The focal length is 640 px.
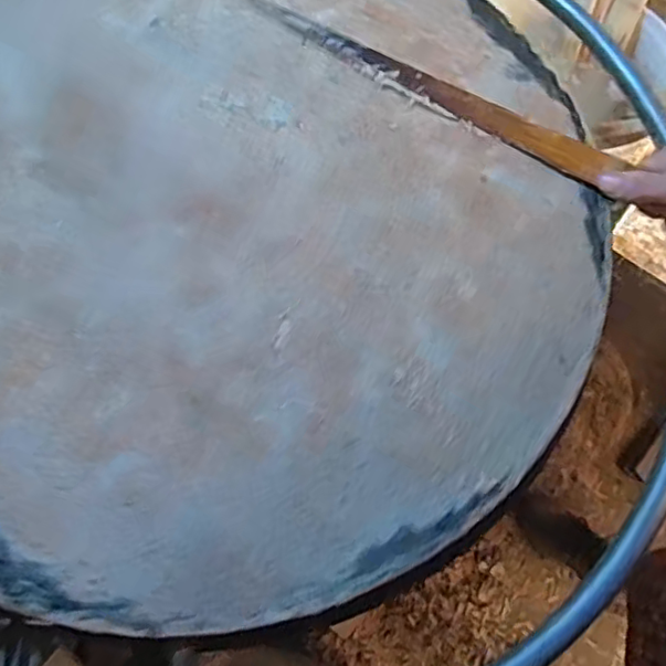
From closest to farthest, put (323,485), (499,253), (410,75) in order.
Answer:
(323,485)
(499,253)
(410,75)

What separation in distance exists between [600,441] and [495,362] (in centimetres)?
67.2

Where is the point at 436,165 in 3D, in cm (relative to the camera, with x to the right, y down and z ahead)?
(8.2, -13.6, 51.5)

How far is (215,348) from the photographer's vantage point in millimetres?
450

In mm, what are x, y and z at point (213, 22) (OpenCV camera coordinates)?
(-111, -287, 569)

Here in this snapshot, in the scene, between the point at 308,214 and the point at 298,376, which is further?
the point at 308,214

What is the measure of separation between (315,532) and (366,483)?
4.6cm

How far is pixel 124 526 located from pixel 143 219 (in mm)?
232

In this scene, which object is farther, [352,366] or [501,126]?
[501,126]

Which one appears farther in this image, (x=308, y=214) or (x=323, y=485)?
(x=308, y=214)

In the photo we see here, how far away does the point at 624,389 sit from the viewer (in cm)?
111.3

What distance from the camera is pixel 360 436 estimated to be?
1.436 feet

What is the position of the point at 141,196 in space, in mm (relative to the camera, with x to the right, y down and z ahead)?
(-155, -111, 499)

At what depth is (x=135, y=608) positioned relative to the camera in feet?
1.281

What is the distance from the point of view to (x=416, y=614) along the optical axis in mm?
1192

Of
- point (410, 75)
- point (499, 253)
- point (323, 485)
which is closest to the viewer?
point (323, 485)

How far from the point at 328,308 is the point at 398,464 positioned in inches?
4.72

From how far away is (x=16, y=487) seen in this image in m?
0.416

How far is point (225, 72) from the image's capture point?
1.795 feet

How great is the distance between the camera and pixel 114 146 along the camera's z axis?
51.1 centimetres

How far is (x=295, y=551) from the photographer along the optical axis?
0.409 metres

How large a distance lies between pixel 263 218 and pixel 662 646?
0.666m

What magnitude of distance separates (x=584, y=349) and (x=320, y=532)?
0.739ft
